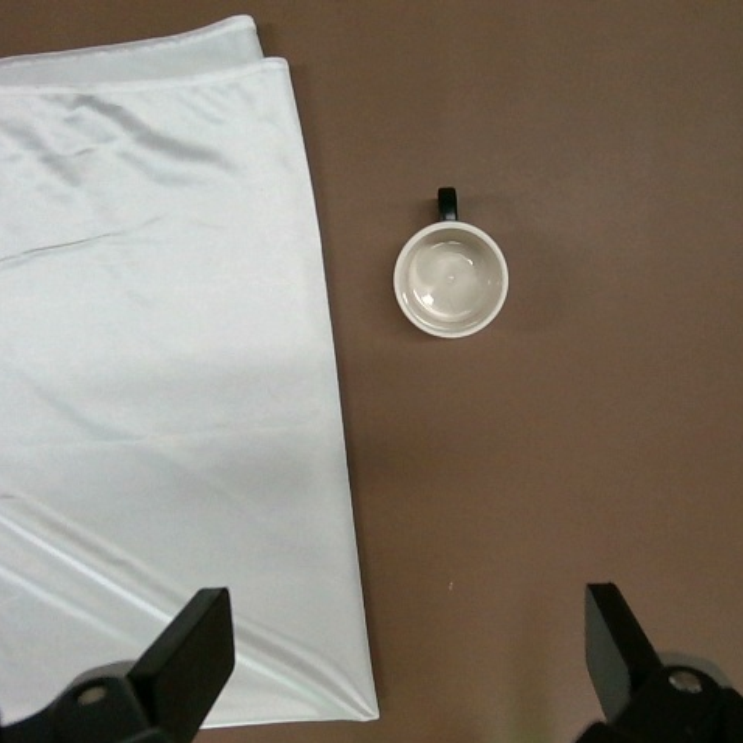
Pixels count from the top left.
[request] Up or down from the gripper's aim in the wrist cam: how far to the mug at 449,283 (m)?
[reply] 0.099 m up.
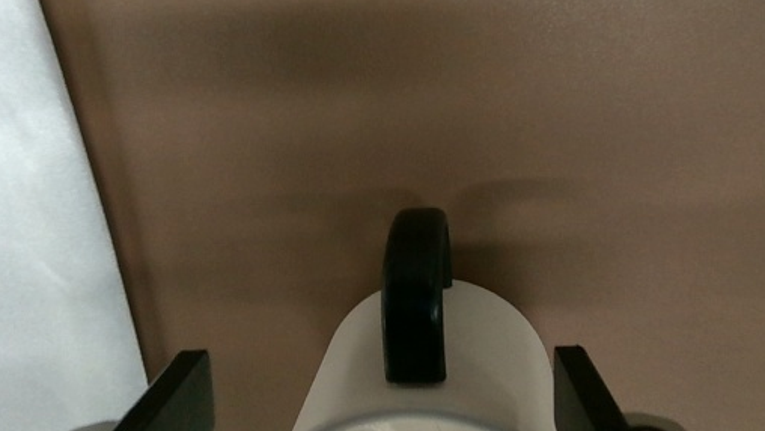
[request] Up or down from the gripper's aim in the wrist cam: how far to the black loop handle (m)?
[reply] 0.022 m up.
